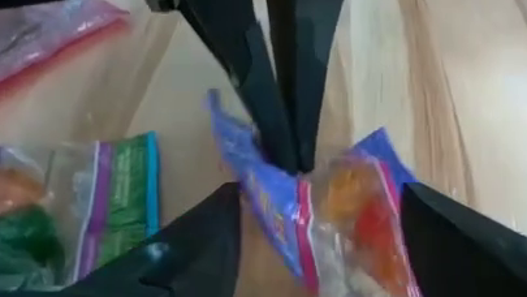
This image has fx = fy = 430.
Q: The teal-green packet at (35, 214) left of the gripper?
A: yes
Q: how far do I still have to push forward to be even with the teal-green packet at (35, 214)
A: about 1.3 centimeters
